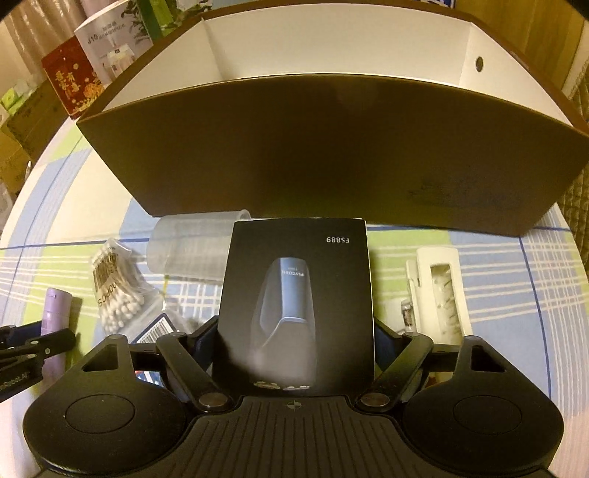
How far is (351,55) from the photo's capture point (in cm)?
27.7

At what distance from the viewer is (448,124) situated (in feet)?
0.351

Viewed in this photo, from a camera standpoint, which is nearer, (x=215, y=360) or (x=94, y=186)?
(x=215, y=360)

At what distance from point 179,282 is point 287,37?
30.9 centimetres

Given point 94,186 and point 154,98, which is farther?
point 94,186

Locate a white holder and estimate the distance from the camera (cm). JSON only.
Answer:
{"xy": [437, 290], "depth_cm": 15.2}

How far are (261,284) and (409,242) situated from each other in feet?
0.399

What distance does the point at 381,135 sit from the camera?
0.405 feet

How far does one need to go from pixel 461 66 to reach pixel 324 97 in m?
0.304

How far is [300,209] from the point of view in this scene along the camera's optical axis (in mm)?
194

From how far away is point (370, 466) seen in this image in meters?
0.037

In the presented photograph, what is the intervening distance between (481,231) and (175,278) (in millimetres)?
246

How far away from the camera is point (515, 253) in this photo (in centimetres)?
17.4

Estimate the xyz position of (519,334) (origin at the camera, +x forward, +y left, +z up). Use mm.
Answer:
(145, -167, -59)

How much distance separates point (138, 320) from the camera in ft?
0.574

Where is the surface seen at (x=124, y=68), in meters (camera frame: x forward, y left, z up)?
(0.329, 0.293, 0.323)

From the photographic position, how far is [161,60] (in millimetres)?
195

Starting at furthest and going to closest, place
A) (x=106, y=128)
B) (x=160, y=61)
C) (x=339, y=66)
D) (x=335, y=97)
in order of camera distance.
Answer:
1. (x=339, y=66)
2. (x=160, y=61)
3. (x=106, y=128)
4. (x=335, y=97)
